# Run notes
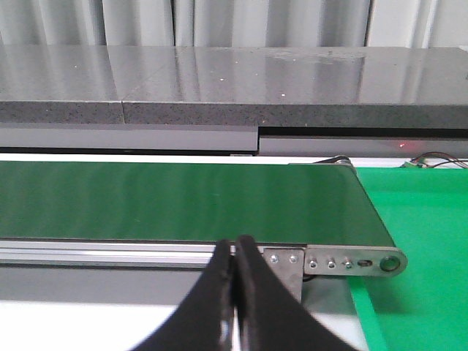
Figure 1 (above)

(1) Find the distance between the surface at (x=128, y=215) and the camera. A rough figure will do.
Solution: Close to 34 centimeters.
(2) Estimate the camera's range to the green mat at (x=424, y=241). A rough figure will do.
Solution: I'd estimate 41 centimeters.
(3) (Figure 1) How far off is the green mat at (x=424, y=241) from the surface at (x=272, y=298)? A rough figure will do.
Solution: They're about 39 centimeters apart.
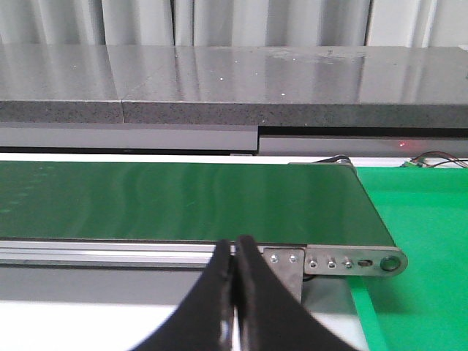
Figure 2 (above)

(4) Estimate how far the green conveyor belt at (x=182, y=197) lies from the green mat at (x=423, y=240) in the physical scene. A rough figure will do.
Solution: Roughly 27 centimeters.
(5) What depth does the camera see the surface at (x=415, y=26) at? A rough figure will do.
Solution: Around 103 centimeters.
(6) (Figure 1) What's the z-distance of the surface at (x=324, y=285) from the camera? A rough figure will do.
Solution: Maybe 36 centimeters.
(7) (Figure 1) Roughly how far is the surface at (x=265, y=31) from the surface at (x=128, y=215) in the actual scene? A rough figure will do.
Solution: Roughly 93 centimeters.
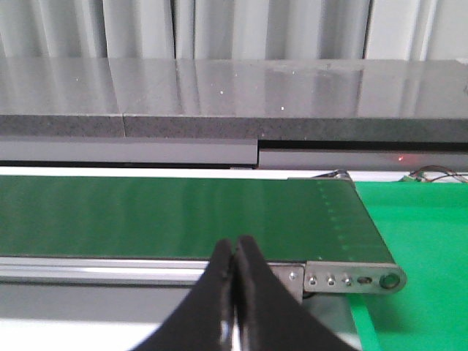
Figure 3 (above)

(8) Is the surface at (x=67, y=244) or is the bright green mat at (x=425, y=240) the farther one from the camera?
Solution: It's the bright green mat at (x=425, y=240).
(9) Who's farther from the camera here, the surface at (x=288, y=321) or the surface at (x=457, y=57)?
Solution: It would be the surface at (x=457, y=57).
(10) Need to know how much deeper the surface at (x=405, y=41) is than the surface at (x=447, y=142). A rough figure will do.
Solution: Just about 48 centimeters.
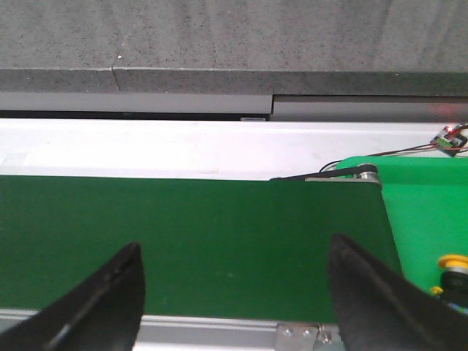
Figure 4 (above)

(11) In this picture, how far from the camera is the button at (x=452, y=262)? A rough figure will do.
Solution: 36 centimeters or so.
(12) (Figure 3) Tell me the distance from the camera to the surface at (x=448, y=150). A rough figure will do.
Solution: The camera is 61 centimeters from the surface at (x=448, y=150).
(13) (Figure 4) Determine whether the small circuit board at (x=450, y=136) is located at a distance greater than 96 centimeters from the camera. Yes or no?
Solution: no
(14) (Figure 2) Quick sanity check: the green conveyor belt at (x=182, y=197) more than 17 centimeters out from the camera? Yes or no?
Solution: yes
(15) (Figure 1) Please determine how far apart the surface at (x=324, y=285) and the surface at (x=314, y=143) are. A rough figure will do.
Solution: Roughly 31 centimeters.
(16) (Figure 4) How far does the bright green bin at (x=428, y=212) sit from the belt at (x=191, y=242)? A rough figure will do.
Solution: Close to 29 centimeters.
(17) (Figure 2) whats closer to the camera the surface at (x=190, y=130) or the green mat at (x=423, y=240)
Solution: The green mat at (x=423, y=240), I think.
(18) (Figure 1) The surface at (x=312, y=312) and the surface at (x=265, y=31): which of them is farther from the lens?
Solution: Probably the surface at (x=265, y=31).
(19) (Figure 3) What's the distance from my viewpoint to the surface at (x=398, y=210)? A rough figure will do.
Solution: 49 centimeters, roughly.
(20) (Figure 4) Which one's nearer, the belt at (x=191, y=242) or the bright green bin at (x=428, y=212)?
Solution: The belt is the nearer one.
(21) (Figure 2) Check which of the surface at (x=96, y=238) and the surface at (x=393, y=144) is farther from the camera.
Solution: Farther: the surface at (x=393, y=144)
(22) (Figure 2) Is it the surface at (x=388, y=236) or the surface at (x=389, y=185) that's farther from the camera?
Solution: The surface at (x=389, y=185) sits farther back.
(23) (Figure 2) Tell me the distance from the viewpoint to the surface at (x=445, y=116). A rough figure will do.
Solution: Around 57 centimeters.
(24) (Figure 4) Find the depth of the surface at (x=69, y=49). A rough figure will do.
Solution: 53 centimeters.
